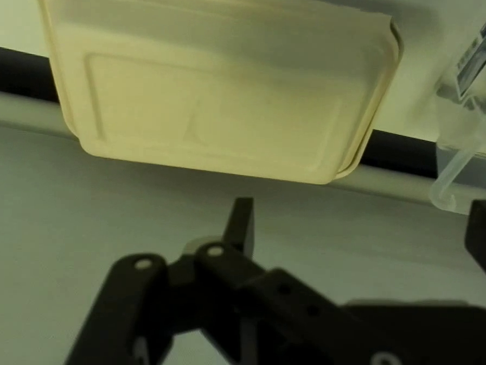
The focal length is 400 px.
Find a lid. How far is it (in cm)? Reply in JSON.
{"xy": [223, 77], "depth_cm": 25.2}
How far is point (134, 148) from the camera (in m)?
0.29
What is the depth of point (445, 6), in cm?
29.2
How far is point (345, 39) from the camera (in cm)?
25.5
